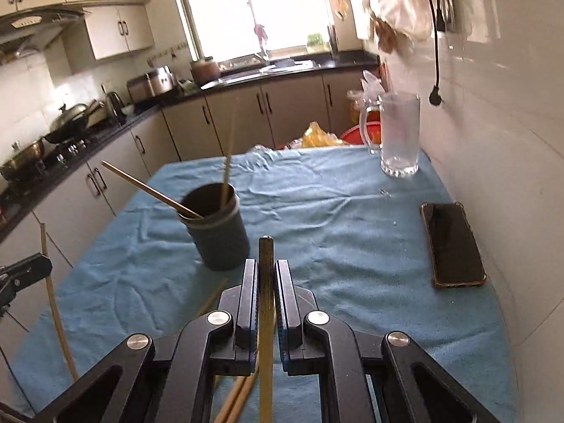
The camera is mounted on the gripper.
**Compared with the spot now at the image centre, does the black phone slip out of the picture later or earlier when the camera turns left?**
earlier

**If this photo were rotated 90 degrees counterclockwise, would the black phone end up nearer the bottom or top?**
top

